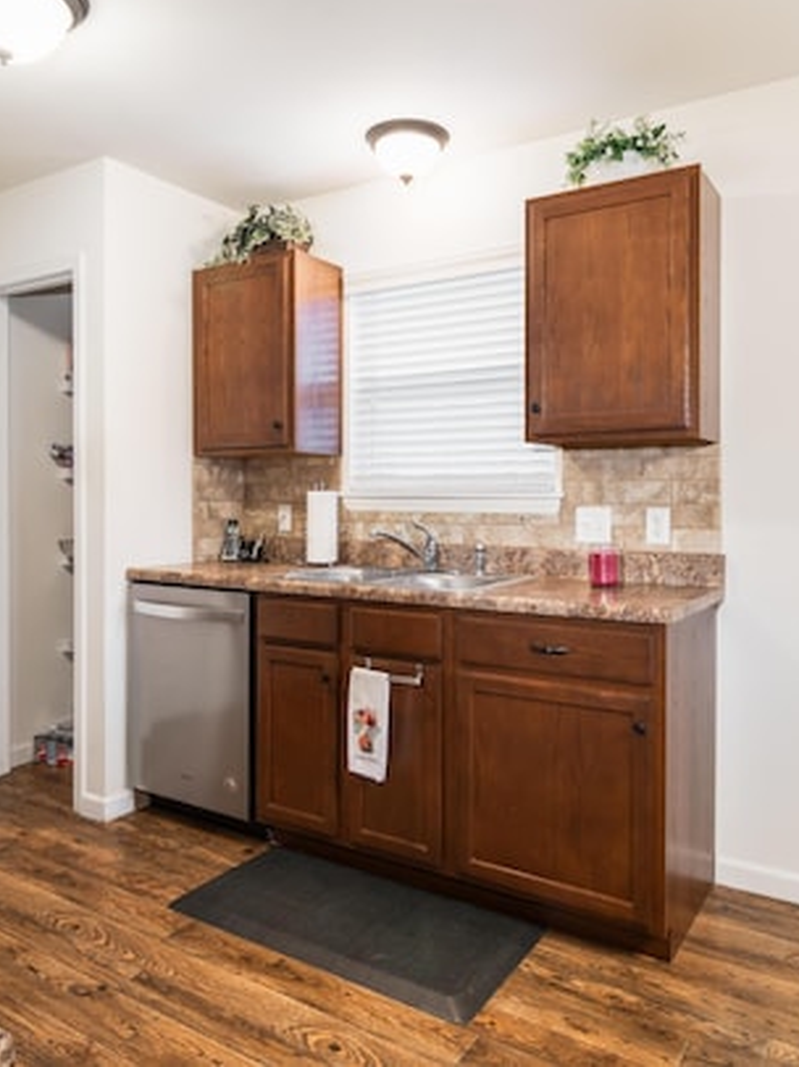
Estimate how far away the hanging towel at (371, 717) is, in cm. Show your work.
Opposite edges: (370, 667), (366, 779)
Real size ≈ 35.6 cm
Apparent size = √((370 − 366)² + (779 − 667)²) = 112 px
Focal length ≈ 820 px
Distance = focal length × real size ÷ apparent size = 820 × 35.6 ÷ 112 = 260.6 cm
